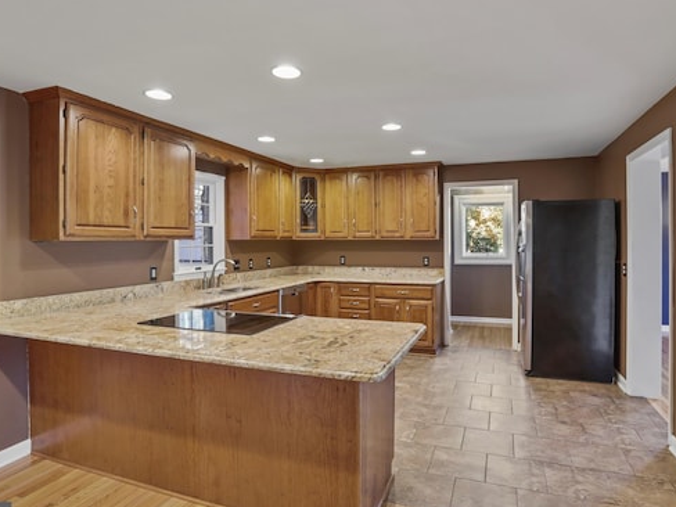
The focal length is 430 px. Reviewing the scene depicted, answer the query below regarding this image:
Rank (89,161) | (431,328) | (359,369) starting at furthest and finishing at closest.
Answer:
(431,328), (89,161), (359,369)

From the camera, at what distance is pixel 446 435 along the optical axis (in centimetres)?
298

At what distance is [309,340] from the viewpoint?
2.14 meters

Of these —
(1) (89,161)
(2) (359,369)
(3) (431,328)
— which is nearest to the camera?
(2) (359,369)

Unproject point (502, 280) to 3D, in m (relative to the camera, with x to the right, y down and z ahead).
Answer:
(2.60, 0.42, 6.70)

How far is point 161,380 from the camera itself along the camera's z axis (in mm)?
2356

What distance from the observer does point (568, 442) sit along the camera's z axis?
2833 mm

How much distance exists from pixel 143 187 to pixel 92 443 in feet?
5.70

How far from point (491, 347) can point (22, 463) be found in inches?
182

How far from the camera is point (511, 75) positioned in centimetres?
238

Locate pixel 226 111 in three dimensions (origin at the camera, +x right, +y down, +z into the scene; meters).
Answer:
(-0.81, -1.05, 3.18)

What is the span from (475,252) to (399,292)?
2397 millimetres

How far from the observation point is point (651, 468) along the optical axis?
2491 millimetres

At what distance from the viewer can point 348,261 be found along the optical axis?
605 cm

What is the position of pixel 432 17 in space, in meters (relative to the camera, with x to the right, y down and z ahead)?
(0.40, -1.00, 1.77)

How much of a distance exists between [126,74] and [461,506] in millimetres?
2943

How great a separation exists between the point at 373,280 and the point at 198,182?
7.49ft

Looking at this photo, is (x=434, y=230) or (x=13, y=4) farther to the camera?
(x=434, y=230)

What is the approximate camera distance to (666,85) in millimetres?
2488

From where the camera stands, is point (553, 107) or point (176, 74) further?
point (553, 107)

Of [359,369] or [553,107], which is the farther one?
[553,107]

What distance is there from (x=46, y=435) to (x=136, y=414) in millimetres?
854

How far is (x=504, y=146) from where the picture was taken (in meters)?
4.26
